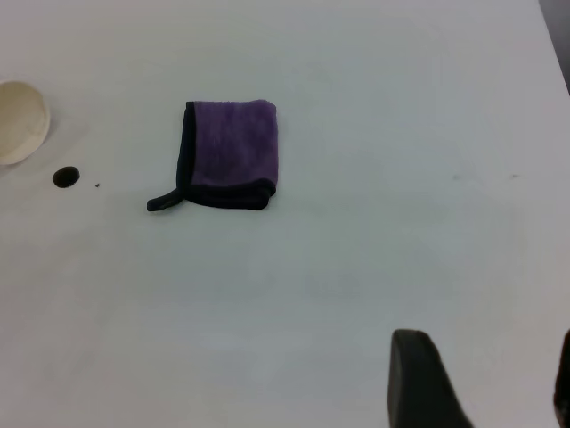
**Question:** How far is the spot at (16, 89) from where the picture was taken? A rough figure will do.
**Answer:** About 0.60 metres.

**Question:** Camera distance of the spot at (334, 30)? A rough figure will do.
**Answer:** About 0.68 metres.

**Question:** how far the spot at (405, 399) from the spot at (522, 226)
A rough figure will do.
**Answer:** About 0.49 metres.

